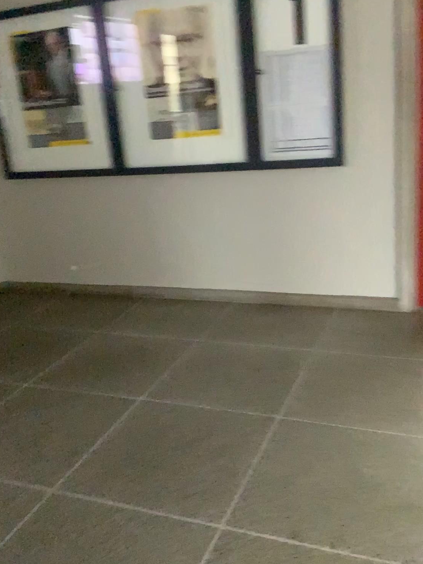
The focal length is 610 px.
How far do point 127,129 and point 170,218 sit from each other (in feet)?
2.12

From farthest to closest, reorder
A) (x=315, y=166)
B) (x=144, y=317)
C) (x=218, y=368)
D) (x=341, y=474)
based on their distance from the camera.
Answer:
(x=144, y=317), (x=315, y=166), (x=218, y=368), (x=341, y=474)

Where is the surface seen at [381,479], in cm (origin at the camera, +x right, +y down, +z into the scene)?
(60, 70, 216)

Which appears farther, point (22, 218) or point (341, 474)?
point (22, 218)

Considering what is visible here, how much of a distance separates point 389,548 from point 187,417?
1.07 metres

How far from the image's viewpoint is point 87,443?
8.36 ft

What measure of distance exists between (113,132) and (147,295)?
44.4 inches

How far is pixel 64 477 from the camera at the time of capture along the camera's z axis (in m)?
2.34

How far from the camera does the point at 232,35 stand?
349 cm

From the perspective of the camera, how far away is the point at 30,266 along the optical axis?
4.59 m

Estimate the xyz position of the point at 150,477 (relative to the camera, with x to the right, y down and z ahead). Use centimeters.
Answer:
(-23, 73, 230)

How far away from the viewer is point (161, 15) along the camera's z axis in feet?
12.0

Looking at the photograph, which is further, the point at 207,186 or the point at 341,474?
the point at 207,186

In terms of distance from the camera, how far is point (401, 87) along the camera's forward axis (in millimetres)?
3283

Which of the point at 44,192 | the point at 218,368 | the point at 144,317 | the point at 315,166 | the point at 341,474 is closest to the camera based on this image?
the point at 341,474

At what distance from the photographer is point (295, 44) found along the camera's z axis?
11.1 feet

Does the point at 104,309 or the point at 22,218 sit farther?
the point at 22,218

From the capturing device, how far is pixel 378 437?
2406mm

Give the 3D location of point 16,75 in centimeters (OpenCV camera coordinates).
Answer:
(-135, -143, 413)

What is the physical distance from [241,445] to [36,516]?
31.9 inches

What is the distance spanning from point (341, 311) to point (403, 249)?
0.52 m

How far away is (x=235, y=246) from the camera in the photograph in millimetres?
3950

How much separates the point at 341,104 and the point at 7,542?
8.93ft
